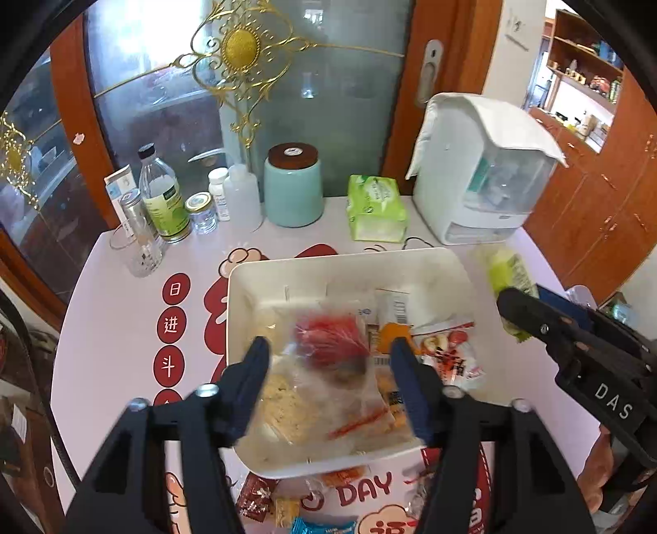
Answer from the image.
For a two-finger grasp, how wide is the teal canister?
A) 10 cm
B) 5 cm
C) 7 cm
Answer: A
Tell me how far into the scene the green tissue pack sits, measured from the camera.
A) 22 cm
B) 42 cm
Answer: B
Out of the teal canister and the white tray, which is closer in?
A) the white tray
B) the teal canister
Answer: A
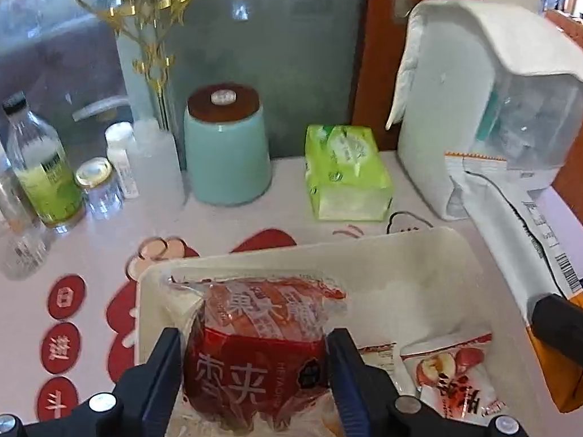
For a two-finger grasp, how wide is the mint canister?
A) 10 cm
B) 5 cm
Answer: A
Tell me how far into the scene the green tissue pack sits, measured from the camera.
A) 21 cm
B) 40 cm
Answer: B
Out of the mint canister and the white tray, which is closer in?
A) the white tray
B) the mint canister
Answer: A
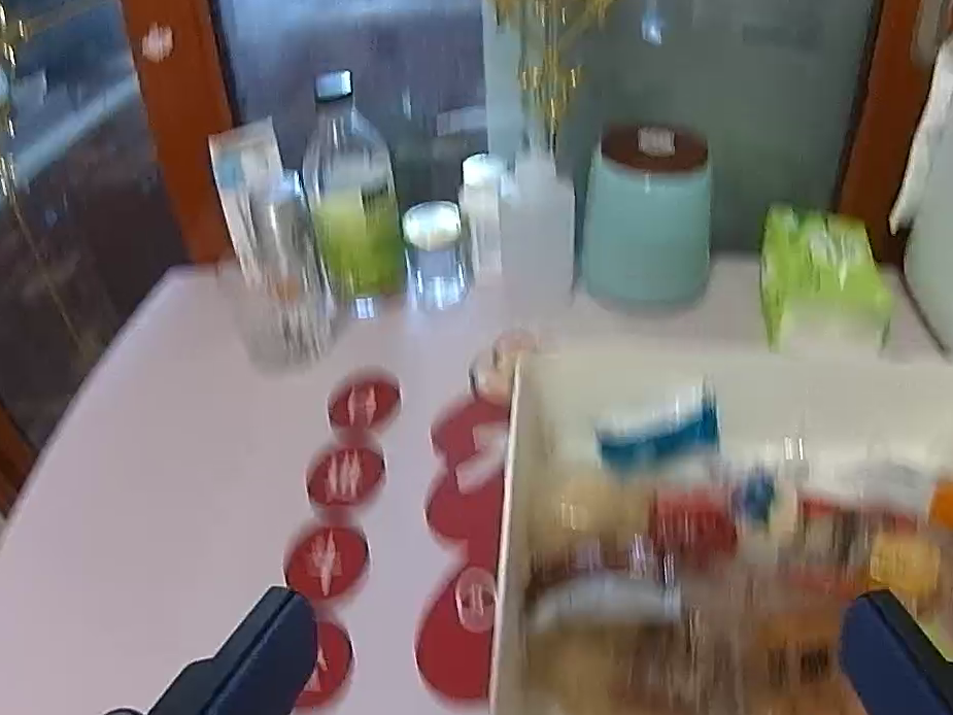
Tell me how far into the scene the white bin sits, measured from the camera.
A) 21 cm
B) 43 cm
C) 30 cm
D) 62 cm
Answer: C
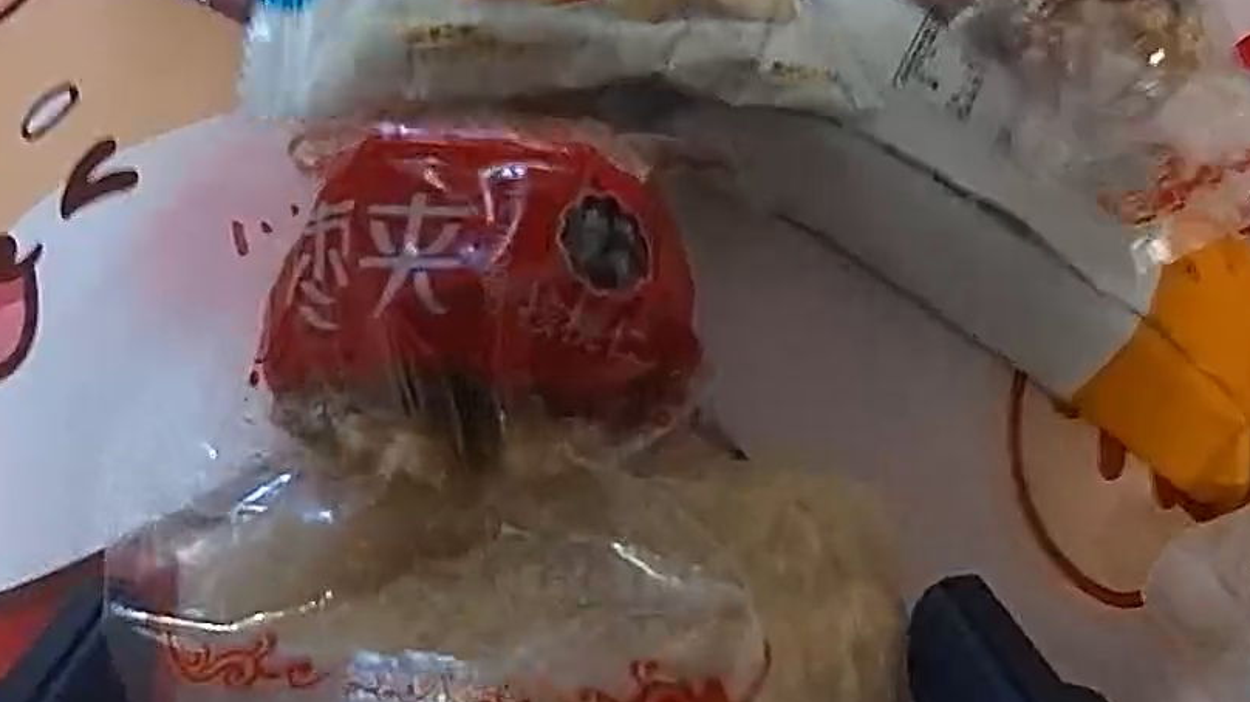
Tell me how far into the scene the red pack sits, measured from the camera.
A) 2 cm
B) 20 cm
C) 4 cm
D) 9 cm
Answer: D
